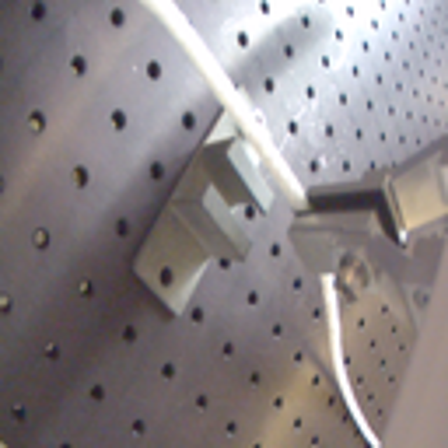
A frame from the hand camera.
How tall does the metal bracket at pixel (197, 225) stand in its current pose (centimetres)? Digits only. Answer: 2.9
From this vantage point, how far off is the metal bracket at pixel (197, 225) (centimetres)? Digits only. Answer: 16.0
